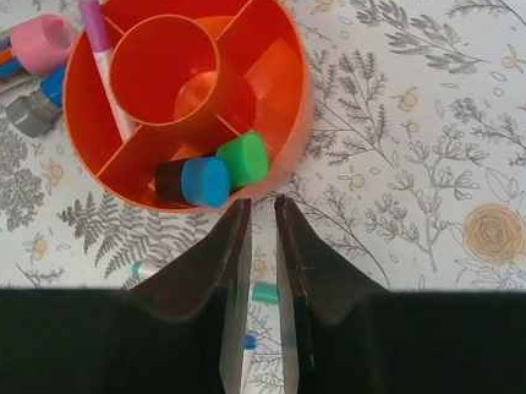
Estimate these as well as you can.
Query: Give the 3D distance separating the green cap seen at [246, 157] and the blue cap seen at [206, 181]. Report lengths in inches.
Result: 0.9 inches
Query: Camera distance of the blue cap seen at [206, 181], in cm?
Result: 24.5 centimeters
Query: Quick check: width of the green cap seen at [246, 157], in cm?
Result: 2.2 centimeters
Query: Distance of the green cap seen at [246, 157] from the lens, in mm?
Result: 244 millimeters
